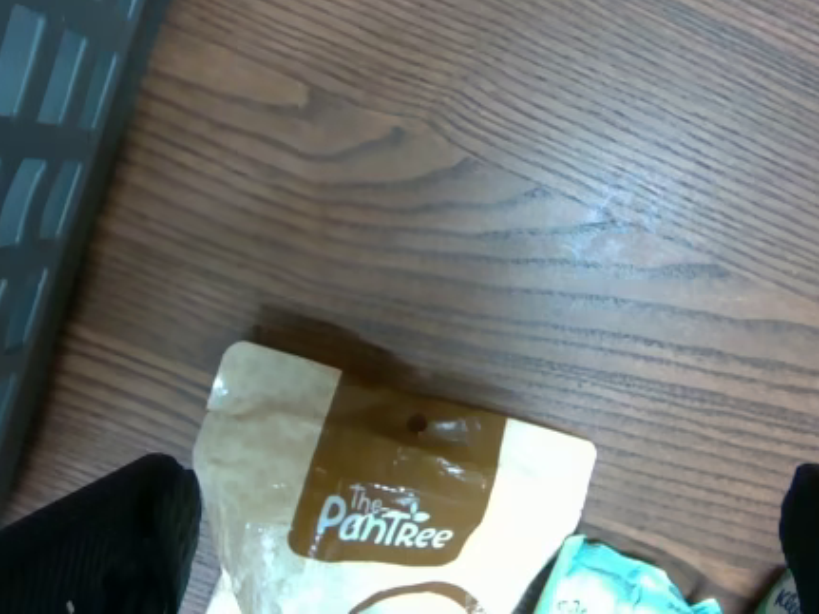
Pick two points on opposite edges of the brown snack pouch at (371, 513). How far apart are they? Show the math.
Real span ≈ 14.2 cm
Endpoints: (194, 463), (543, 563)
Span in pixels = √((543 - 194)² + (563 - 463)²) = 363 px
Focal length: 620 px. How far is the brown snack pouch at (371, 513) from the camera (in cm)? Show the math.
Depth = focal length × real span / span in pixels = 620 × 14.2 / 363 = 24.3 cm
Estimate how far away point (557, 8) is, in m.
0.245
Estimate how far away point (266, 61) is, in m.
0.240
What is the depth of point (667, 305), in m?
0.260
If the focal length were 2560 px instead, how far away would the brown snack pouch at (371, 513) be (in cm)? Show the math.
Depth = focal length × real span / span in pixels = 2560 × 14.2 / 363 = 100.1 cm
